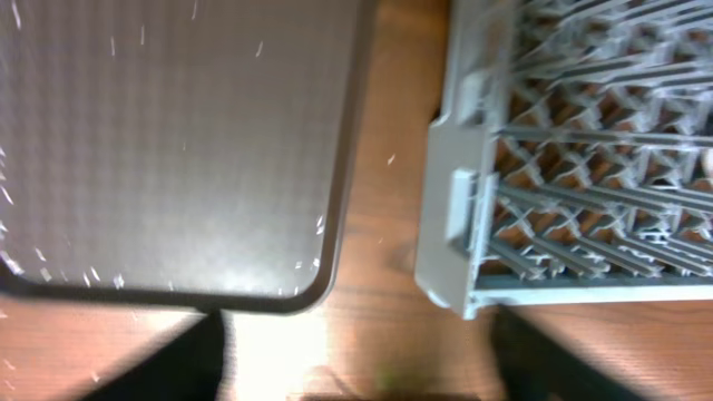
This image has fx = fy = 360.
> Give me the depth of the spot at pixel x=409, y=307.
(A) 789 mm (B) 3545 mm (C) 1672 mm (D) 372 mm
D
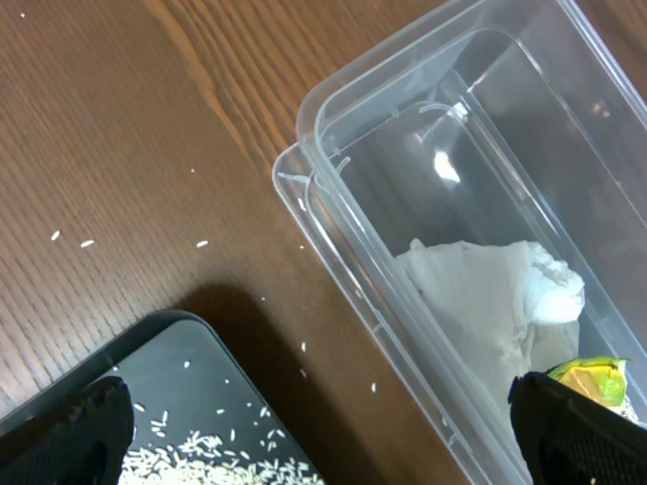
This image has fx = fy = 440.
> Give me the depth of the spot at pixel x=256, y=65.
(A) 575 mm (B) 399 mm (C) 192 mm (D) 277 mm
D
